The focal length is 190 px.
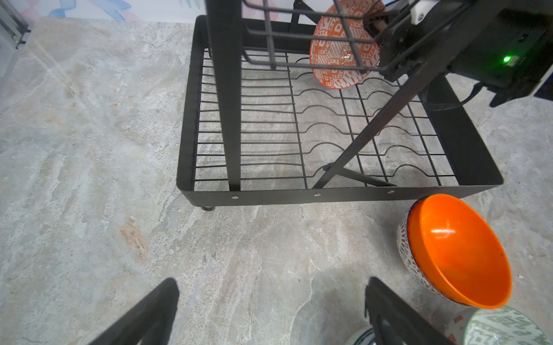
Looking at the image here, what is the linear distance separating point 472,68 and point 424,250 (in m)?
0.175

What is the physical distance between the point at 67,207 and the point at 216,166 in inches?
7.31

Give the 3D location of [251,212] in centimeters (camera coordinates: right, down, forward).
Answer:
(-2.9, 4.6, 26.8)

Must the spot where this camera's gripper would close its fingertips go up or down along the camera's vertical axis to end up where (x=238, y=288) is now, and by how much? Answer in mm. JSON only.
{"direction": "down", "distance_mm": 74}

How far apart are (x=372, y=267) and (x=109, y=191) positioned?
36.3cm

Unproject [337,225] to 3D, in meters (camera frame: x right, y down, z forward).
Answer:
(0.094, 0.066, 0.277)

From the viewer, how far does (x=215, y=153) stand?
29.2cm

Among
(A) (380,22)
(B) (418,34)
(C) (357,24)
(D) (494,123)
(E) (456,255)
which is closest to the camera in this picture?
(B) (418,34)

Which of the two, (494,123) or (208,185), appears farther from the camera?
(494,123)

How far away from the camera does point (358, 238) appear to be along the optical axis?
0.899 ft

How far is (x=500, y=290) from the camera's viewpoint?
209 mm

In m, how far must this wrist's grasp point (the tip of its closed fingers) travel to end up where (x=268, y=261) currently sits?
0.162

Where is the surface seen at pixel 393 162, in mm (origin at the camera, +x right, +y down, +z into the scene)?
(207, -24, 330)

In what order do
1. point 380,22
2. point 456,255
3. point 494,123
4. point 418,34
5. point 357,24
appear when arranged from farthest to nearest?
point 494,123, point 357,24, point 380,22, point 456,255, point 418,34

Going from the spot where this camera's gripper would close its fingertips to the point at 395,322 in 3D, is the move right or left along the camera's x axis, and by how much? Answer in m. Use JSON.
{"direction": "right", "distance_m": 0.047}

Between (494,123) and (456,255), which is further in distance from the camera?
(494,123)

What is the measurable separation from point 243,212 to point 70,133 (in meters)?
0.271

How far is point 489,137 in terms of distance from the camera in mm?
385

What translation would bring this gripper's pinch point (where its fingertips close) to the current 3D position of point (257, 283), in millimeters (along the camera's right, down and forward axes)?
(-17, 71, 143)

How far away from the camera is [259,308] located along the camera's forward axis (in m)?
0.228

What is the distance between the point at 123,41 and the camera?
0.354 m

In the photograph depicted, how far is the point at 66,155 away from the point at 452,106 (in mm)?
568

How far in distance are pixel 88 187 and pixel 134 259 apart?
0.113m

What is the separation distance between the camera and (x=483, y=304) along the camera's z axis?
0.641 feet

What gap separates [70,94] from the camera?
0.300 m

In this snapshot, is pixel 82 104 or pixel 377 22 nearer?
pixel 377 22

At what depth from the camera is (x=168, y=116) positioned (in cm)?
30.7
